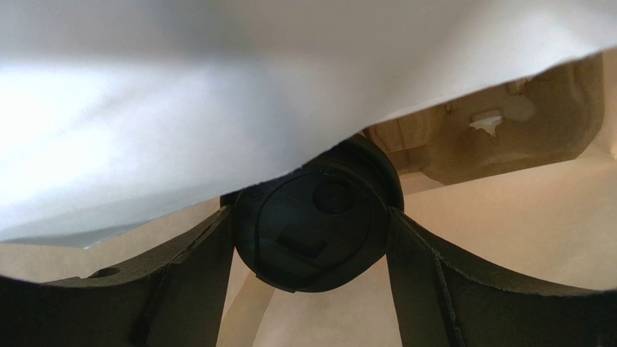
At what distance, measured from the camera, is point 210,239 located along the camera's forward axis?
0.352 ft

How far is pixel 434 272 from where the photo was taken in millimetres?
87

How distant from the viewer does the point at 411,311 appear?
107 millimetres

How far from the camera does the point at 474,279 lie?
69 millimetres

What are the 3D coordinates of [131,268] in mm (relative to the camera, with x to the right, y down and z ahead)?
(-45, 23, 76)

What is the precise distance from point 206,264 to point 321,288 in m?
0.07

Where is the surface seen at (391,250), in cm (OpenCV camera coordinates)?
(3.4, 3.2, 13.4)

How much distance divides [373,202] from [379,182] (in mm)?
11

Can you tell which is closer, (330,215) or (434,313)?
(434,313)

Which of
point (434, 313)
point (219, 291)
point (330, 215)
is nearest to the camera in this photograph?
point (434, 313)

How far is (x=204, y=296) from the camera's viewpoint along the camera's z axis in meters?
0.10

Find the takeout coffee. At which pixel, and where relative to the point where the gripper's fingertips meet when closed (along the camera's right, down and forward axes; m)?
[315,224], offset (0.002, 0.003, -0.009)

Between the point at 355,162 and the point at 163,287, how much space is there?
89mm

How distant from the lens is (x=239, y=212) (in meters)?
0.14

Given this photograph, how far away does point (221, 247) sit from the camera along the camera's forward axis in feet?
0.40

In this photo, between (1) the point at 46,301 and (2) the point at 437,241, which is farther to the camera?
(2) the point at 437,241

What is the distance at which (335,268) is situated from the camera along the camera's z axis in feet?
0.48

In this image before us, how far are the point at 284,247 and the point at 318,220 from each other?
0.02 meters
